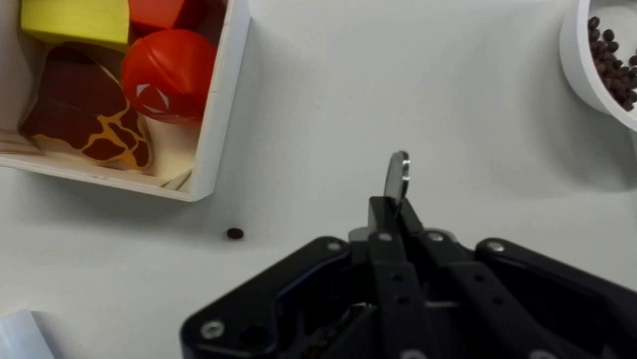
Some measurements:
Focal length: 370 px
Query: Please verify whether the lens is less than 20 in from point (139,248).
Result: yes
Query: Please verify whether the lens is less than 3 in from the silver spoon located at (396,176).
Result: no
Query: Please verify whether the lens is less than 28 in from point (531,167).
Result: yes
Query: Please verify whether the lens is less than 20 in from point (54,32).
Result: yes
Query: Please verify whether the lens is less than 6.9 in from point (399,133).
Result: no
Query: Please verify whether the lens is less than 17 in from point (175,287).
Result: yes
